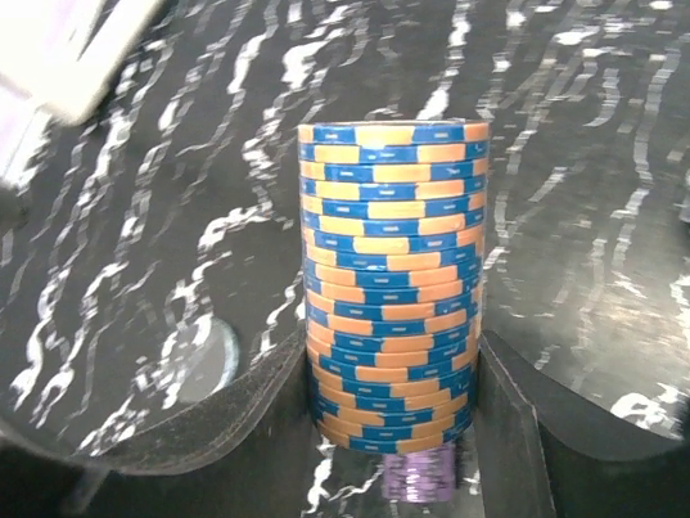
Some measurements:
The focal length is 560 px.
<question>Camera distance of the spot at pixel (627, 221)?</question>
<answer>31.1 centimeters</answer>
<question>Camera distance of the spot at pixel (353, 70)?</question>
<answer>42.3 centimeters</answer>
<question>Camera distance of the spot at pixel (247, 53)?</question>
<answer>47.5 centimeters</answer>
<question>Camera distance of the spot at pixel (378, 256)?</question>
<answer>10.6 centimeters</answer>
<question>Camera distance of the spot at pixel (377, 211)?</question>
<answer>10.3 centimeters</answer>
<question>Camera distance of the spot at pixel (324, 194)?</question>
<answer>10.9 centimeters</answer>
